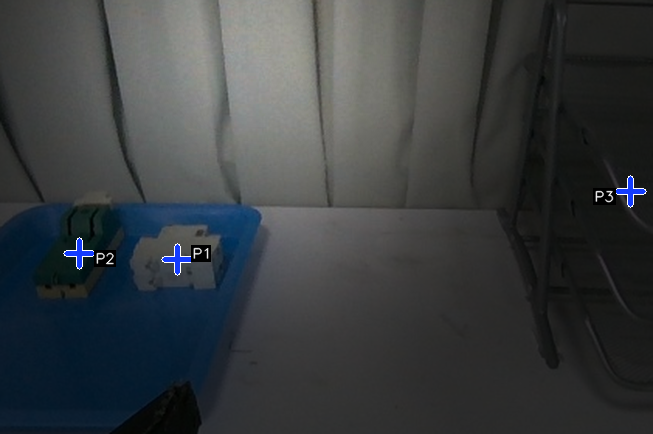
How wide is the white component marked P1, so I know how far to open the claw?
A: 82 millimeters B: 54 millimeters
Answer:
A: 82 millimeters
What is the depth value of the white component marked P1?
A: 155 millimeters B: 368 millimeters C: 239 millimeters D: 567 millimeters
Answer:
D: 567 millimeters
